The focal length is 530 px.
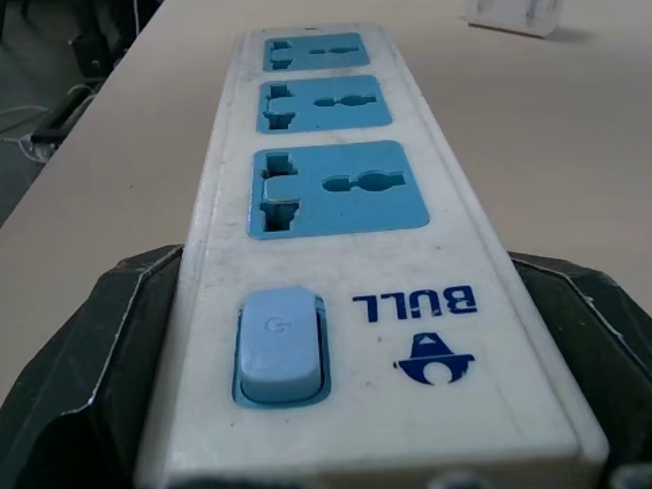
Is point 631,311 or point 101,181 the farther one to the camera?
point 101,181

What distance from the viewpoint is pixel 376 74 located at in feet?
0.47

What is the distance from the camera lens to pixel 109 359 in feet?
0.20

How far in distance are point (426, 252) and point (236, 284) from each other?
0.03m

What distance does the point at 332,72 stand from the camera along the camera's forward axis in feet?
0.48

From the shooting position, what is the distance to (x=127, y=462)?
0.202ft

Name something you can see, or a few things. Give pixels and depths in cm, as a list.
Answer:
- pale blue switch [279,345]: 6.7 cm

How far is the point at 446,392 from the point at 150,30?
1.085ft

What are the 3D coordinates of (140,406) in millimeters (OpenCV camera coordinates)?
(-23, 20, 66)

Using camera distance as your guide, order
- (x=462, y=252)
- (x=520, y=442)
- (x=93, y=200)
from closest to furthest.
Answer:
(x=520, y=442) < (x=462, y=252) < (x=93, y=200)

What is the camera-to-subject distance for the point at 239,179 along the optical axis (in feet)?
0.35

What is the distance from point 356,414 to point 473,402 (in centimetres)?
1.4

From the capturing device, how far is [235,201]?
0.10 metres

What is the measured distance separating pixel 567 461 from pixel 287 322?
3.6 cm

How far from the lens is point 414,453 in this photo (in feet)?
0.20

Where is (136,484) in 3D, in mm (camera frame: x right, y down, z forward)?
(-22, 28, 61)

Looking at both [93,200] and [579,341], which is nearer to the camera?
[579,341]

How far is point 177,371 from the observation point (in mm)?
69
